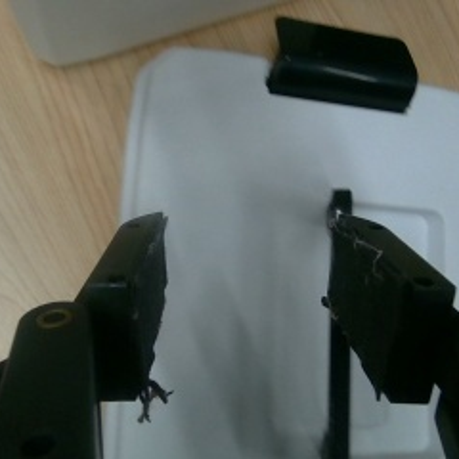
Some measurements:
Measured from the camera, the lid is 16.9 cm away.
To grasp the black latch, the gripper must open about 3.4 cm.
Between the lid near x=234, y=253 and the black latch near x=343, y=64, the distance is 9.3 cm.
